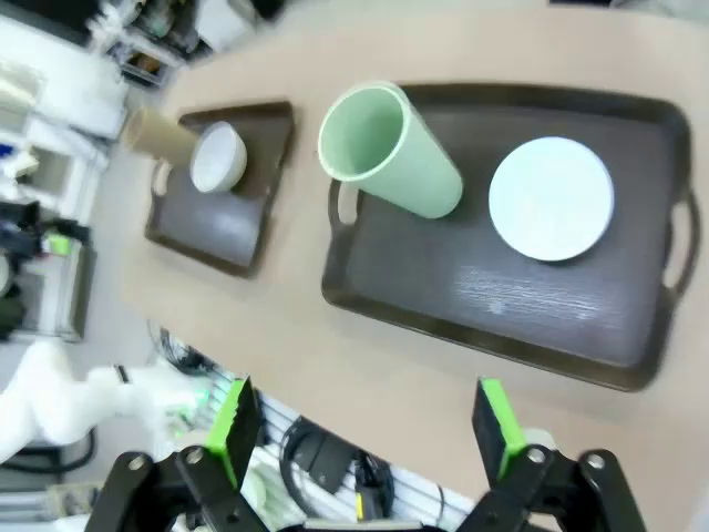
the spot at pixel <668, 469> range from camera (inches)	10.7
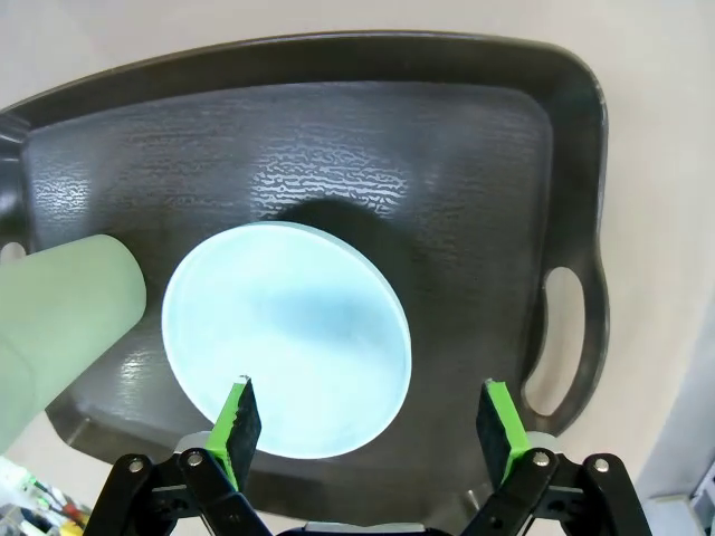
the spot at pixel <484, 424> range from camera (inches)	4.9
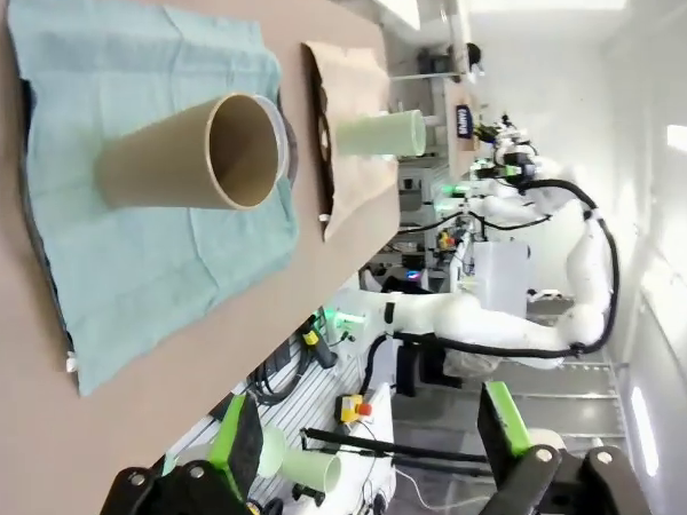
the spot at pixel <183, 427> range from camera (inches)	17.5
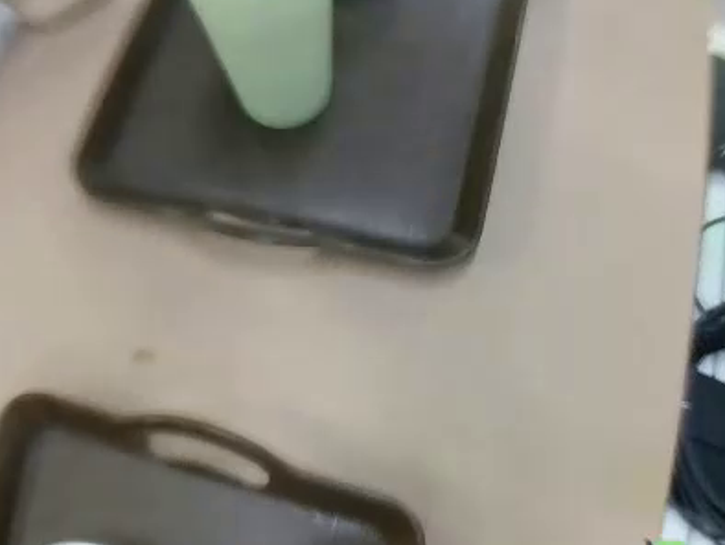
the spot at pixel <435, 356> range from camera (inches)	16.5
